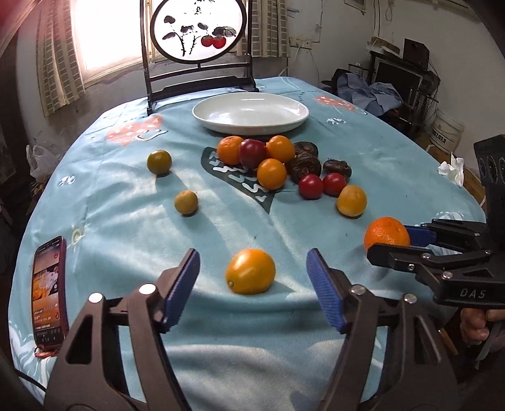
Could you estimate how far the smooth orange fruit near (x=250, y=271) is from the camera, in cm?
Approximately 13.7 centimetres.
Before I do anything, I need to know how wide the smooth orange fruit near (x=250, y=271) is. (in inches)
About 1.5 inches across.
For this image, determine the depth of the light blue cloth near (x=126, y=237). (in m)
The depth is 0.187 metres.
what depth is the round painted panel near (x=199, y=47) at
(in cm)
Looks like 45.4 centimetres.
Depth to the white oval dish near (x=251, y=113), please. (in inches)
Maybe 17.1 inches.
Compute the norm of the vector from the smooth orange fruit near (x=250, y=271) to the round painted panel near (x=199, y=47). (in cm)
It's about 64.0 centimetres.
